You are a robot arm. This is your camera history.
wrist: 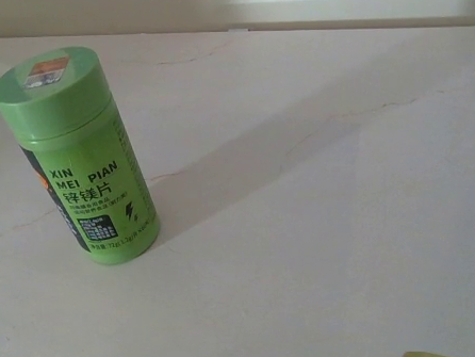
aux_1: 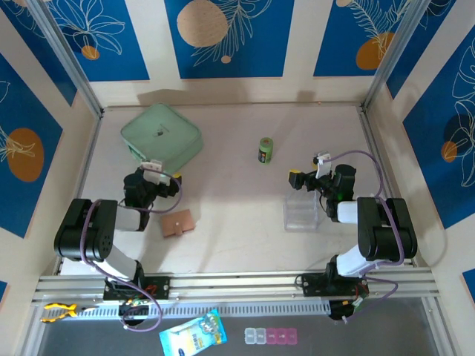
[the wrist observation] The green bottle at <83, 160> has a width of 46 millimetres.
